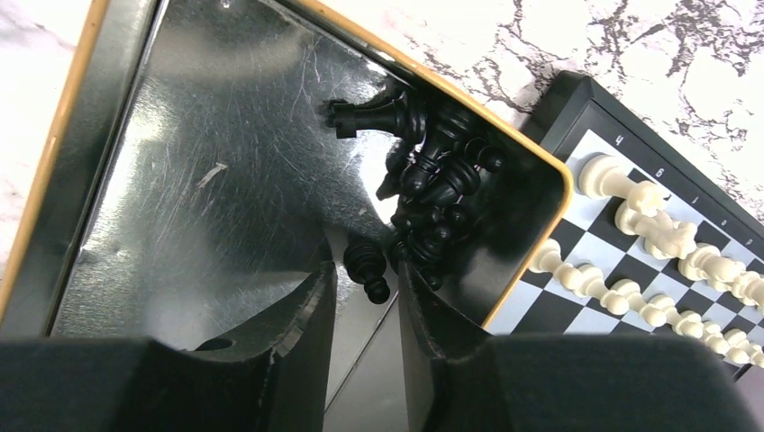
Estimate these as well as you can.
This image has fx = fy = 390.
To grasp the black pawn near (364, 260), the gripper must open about 1.6 cm.
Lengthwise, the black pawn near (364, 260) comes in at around 2.7 cm.
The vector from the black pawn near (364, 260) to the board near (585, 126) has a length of 9.5 cm.
